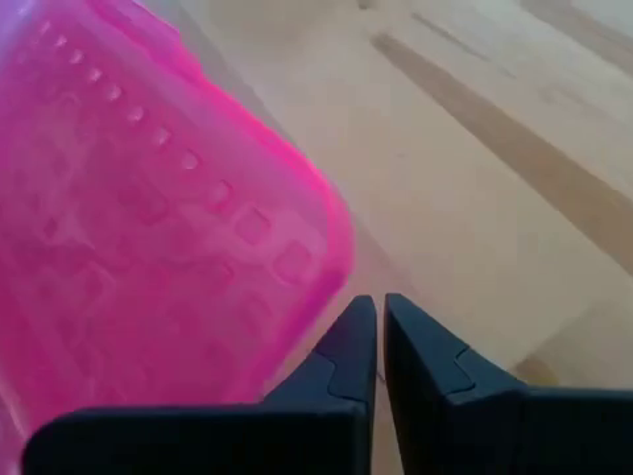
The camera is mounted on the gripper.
What's the camera's distance to the surface at (x=168, y=329)? Answer in a sentence.

Relative to the camera, the surface at (x=168, y=329) sits at a depth of 12.5 cm.

What's the camera's distance to the surface at (x=355, y=83)? Answer in a sentence.

Relative to the camera, the surface at (x=355, y=83) sits at a depth of 15.3 cm.

What's the camera's distance to the surface at (x=107, y=330)? Answer in a sentence.

Relative to the camera, the surface at (x=107, y=330) sits at a depth of 13.0 cm.

What's the camera's distance to the surface at (x=325, y=279)? Answer in a sentence.

Relative to the camera, the surface at (x=325, y=279) sits at a depth of 12.1 cm.

What's the camera's distance to the surface at (x=245, y=358)? Answer in a sentence.

Relative to the camera, the surface at (x=245, y=358) sits at a depth of 11.8 cm.

